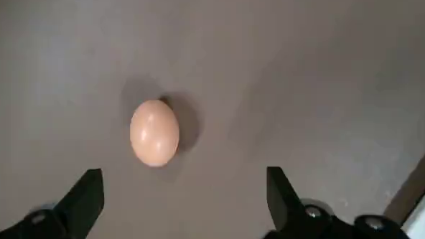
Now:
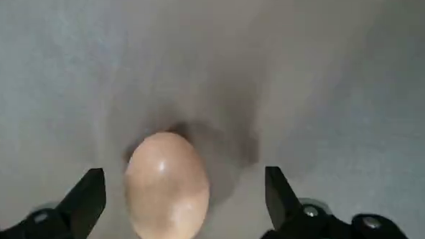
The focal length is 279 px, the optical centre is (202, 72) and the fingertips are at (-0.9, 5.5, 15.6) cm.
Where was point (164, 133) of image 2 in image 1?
[154, 99]
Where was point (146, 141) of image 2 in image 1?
[143, 104]
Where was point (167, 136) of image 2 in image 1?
[155, 100]
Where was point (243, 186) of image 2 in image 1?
[205, 137]
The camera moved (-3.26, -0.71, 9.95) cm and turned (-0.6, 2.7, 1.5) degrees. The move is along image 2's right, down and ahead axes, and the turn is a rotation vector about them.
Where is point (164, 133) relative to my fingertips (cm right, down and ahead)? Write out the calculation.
Match in image 1: (154, 99)
Lens distortion: small
Corrected for the turn = (154, 99) rotated by (0.6, -2.7, -1.5) degrees = (141, 98)
Parallax in y = 98 − 133 = -35 px
Pixels from centre = 98 − 72 = 26 px
Depth = (focal length × move down − pixels from centre × move ahead) ÷ parallax = (279 × (-0.71) − 26 × 9.95) ÷ (-35) = (-198.09 − 258.7) ÷ (-35) = -456.79 ÷ (-35) = 13.1 cm
Right of the camera = (x − centre x) × depth ÷ focal length = (164 − 202) × 13.1 ÷ 279 = -1.8 cm
Down from the camera = (y − centre y) × depth ÷ focal length = (133 − 72) × 13.1 ÷ 279 = 2.9 cm
Offset = (right, down, depth) − fingertips = (-1.8, 2.9, 13.1) − (-0.9, 5.5, 15.6) = (-0.9, -2.6, -2.5) cm
Would the fingertips close on that exact spot? no
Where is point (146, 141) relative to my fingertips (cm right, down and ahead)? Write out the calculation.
Match in image 1: (143, 104)
Lens distortion: small
Corrected for the turn = (143, 104) rotated by (0.6, -2.7, -1.5) degrees = (130, 103)
Parallax in y = 103 − 141 = -38 px
Pixels from centre = 103 − 72 = 31 px
Depth = (focal length × move down − pixels from centre × move ahead) ÷ parallax = (279 × (-0.71) − 31 × 9.95) ÷ (-38) = (-198.09 − 308.45) ÷ (-38) = -506.54 ÷ (-38) = 13.3 cm
Right of the camera = (x − centre x) × depth ÷ focal length = (146 − 202) × 13.3 ÷ 279 = -2.7 cm
Down from the camera = (y − centre y) × depth ÷ focal length = (141 − 72) × 13.3 ÷ 279 = 3.3 cm
Offset = (right, down, depth) − fingertips = (-2.7, 3.3, 13.3) − (-0.9, 5.5, 15.6) = (-1.8, -2.2, -2.3) cm
Would the fingertips close on that exact spot? no
